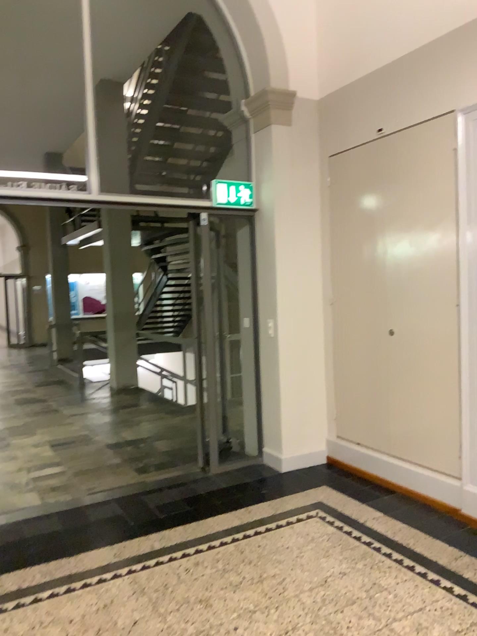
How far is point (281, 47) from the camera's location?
13.7ft

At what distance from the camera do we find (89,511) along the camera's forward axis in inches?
141

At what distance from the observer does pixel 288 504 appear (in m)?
3.61

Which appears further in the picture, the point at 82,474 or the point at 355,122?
the point at 82,474

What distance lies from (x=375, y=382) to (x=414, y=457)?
593mm

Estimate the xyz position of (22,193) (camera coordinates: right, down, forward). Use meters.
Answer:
(-1.47, -0.80, 3.61)

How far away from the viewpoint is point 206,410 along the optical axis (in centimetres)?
431

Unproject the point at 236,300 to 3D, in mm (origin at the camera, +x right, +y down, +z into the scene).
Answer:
(-13, -92, 4664)

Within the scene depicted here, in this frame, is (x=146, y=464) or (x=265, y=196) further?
(x=146, y=464)

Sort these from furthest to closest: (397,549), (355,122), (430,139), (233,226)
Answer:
(233,226), (355,122), (430,139), (397,549)

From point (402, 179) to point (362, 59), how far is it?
0.99 meters

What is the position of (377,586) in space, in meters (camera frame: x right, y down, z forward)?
(0.69, 1.35, 2.59)

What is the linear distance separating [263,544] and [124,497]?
1.24 meters

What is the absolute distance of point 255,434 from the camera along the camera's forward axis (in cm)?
464

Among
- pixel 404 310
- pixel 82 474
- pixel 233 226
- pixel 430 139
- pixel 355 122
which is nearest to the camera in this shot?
pixel 430 139

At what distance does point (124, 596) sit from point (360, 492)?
1.88m

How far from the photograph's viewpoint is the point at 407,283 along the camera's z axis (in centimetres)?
359

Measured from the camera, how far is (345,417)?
4.24 meters

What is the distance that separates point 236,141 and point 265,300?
1451 mm

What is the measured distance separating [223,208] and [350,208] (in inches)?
39.0

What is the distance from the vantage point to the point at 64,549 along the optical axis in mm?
3072

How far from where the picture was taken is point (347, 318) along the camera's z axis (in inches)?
164

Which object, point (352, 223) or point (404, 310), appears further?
point (352, 223)
